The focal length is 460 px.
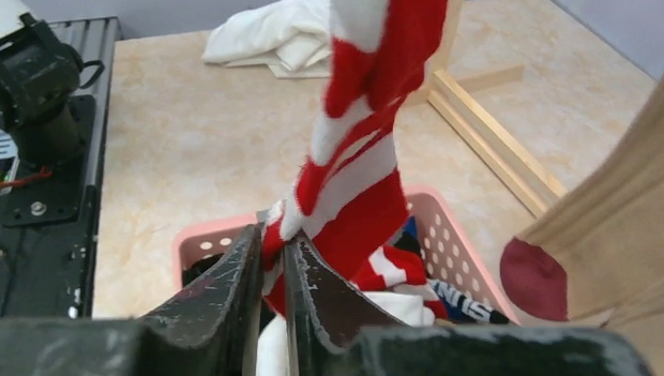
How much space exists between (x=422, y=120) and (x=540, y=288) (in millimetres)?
263

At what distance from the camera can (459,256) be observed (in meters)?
0.35

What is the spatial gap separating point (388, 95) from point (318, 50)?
506mm

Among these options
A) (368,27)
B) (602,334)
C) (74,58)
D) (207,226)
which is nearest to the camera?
(602,334)

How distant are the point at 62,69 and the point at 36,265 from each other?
0.588 feet

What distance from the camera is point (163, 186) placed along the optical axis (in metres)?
0.47

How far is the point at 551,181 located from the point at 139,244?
15.28 inches

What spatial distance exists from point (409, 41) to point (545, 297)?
1.008 feet

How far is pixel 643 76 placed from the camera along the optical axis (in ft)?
2.15

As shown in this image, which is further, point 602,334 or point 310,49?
point 310,49

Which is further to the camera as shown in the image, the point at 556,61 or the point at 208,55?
the point at 556,61

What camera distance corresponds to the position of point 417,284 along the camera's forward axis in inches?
12.18

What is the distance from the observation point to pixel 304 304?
0.279ft

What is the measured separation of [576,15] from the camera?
0.79 meters

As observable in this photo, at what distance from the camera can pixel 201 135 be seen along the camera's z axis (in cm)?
52.7

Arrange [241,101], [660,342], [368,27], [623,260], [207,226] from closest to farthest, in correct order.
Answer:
[368,27] < [660,342] < [623,260] < [207,226] < [241,101]

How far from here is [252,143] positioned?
522 mm

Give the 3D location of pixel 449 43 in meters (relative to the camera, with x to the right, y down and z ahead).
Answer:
(0.131, -0.164, 0.532)

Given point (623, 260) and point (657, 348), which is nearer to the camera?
point (657, 348)

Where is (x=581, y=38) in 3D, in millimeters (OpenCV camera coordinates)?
(369, -224, 717)

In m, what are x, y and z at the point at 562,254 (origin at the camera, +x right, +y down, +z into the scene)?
(0.161, 0.046, 0.344)

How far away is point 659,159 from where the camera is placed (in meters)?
0.26

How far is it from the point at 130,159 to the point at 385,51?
18.09 inches
